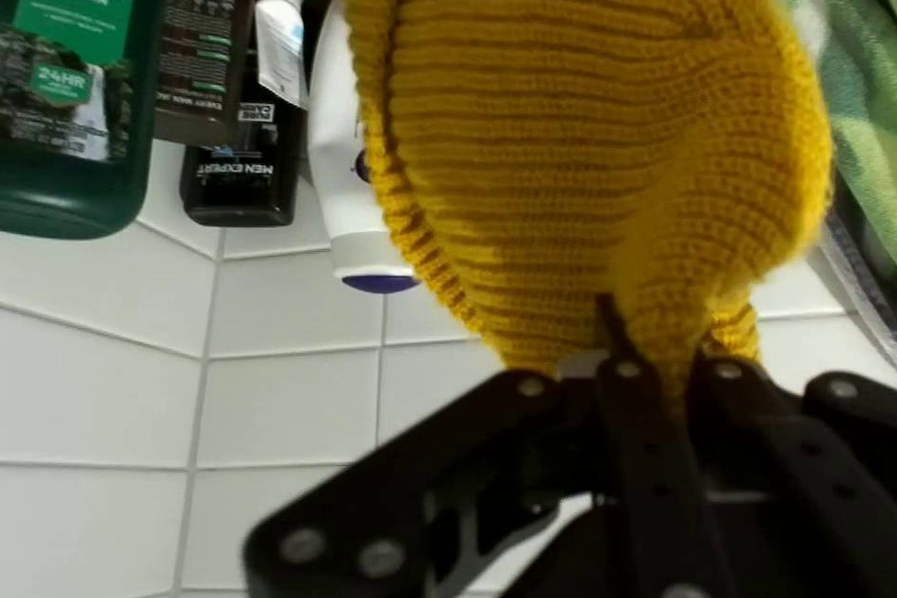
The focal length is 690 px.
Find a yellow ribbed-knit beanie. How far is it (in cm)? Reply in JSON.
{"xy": [596, 126], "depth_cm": 15.5}
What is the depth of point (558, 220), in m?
0.16
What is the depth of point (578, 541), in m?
0.09
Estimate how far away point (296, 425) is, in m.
0.44
